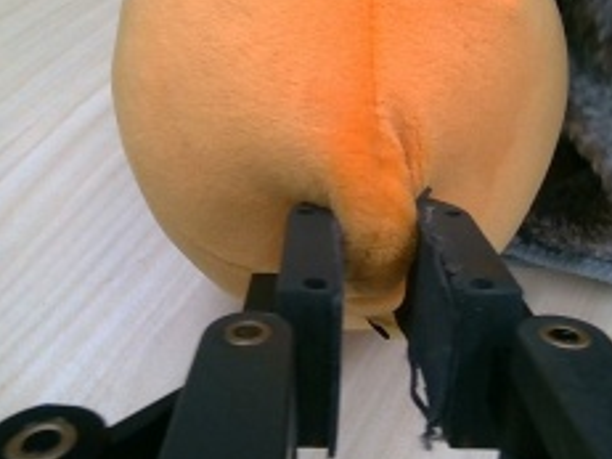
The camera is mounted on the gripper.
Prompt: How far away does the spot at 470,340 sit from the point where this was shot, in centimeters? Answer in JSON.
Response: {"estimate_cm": 7.4}

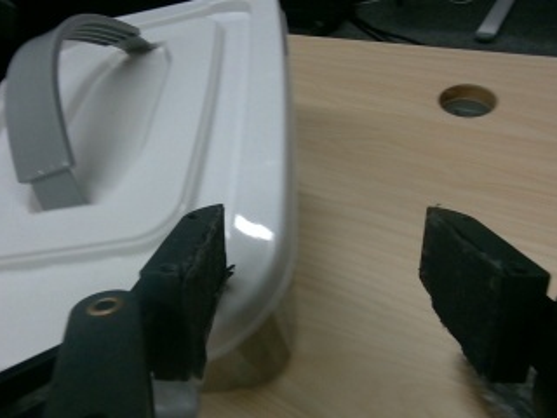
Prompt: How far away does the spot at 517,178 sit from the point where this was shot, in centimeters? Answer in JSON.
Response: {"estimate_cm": 27.1}

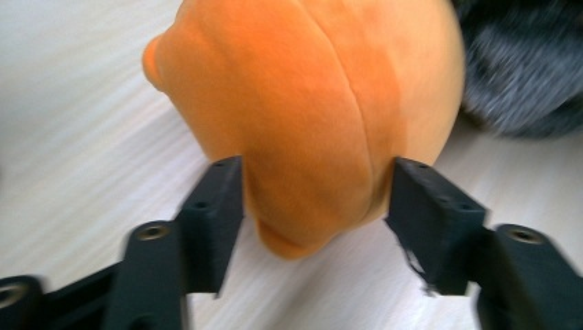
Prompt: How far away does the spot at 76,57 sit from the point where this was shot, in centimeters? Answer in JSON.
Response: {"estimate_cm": 21.6}

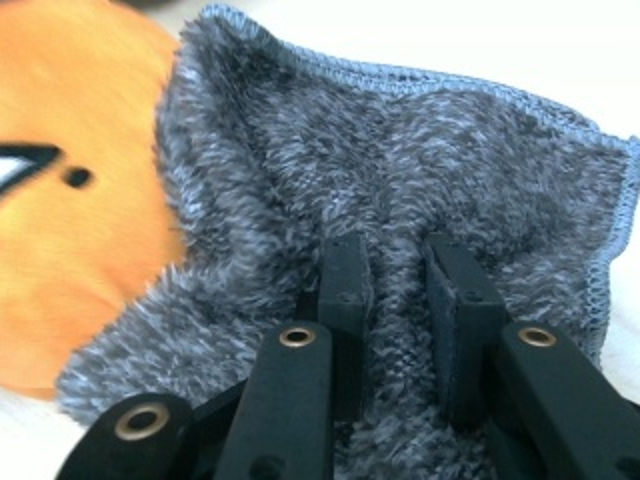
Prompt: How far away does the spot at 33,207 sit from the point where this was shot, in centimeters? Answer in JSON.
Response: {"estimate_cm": 11.9}

